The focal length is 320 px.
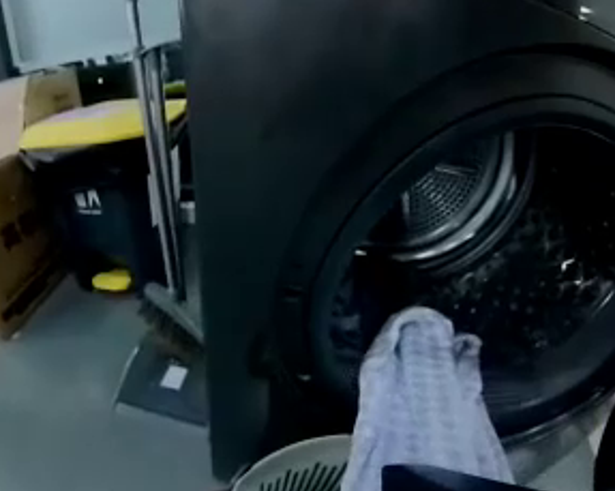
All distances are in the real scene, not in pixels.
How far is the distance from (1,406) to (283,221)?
829 millimetres

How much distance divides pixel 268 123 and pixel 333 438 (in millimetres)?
334

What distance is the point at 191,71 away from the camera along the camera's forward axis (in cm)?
19.0

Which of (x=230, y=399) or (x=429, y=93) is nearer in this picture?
(x=429, y=93)

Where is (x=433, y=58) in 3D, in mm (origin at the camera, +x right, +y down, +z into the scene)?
(76, -106, 187)

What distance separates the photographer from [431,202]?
751 millimetres

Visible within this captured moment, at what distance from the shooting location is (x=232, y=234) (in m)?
0.25

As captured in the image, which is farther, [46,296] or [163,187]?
[46,296]

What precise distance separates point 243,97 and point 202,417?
64.1 centimetres

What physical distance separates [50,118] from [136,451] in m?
0.89

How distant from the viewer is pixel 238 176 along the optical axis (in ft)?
0.74

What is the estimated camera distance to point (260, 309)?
28.3 cm

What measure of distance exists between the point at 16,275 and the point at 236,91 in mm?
937

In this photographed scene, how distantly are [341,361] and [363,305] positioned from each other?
0.10m

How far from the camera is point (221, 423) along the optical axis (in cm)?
38.5

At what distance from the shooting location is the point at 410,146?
0.23 metres

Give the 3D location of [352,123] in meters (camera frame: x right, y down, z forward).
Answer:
(0.029, -0.074, 0.208)

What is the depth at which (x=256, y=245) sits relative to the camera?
25.2 cm

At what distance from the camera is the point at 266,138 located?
212 mm

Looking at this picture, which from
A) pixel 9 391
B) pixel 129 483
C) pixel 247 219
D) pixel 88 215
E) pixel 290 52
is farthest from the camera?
pixel 88 215

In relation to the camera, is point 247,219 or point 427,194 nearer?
point 247,219

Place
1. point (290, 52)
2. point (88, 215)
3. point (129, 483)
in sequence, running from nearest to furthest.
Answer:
point (290, 52), point (129, 483), point (88, 215)

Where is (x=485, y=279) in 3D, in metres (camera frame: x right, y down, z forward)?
(0.389, 0.060, 0.722)
